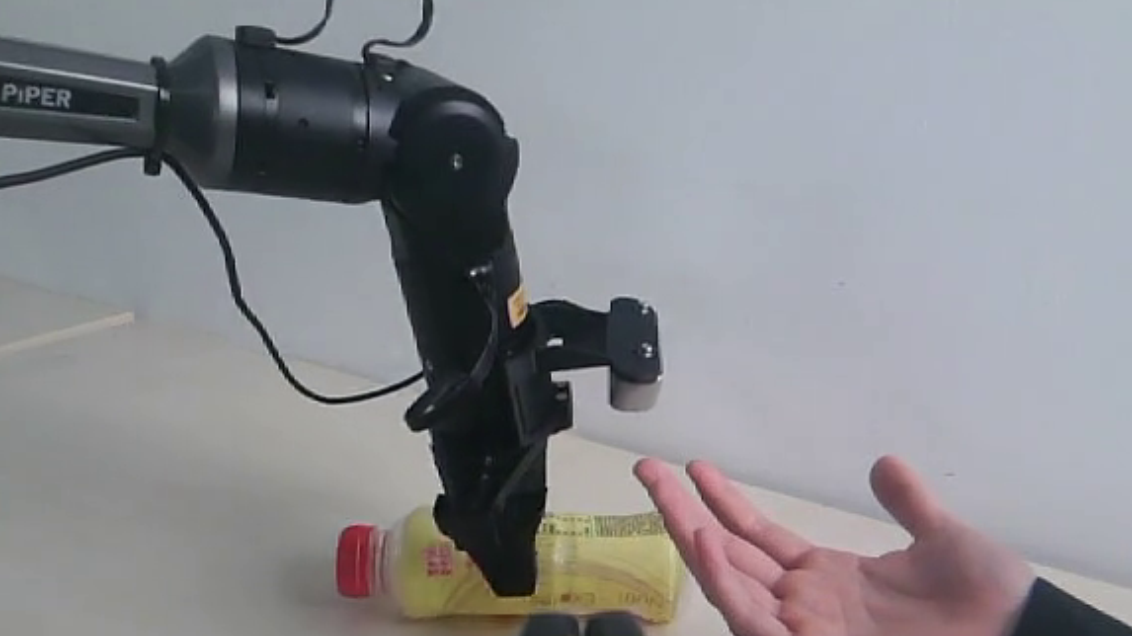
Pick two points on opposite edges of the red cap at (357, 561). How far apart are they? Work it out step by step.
Physical span ≈ 3.9 cm
Opposite edges: (357, 526), (357, 597)
Span in the image = 597 - 526 = 71 px
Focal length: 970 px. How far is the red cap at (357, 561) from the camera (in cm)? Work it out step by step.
Depth = focal length × physical span / span in the image = 970 × 3.9 / 71 = 53.3 cm
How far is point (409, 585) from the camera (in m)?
0.53
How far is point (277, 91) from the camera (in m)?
0.37
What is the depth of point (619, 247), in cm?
73.5
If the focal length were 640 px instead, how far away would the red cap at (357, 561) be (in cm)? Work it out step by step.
Depth = focal length × physical span / span in the image = 640 × 3.9 / 71 = 35.2 cm
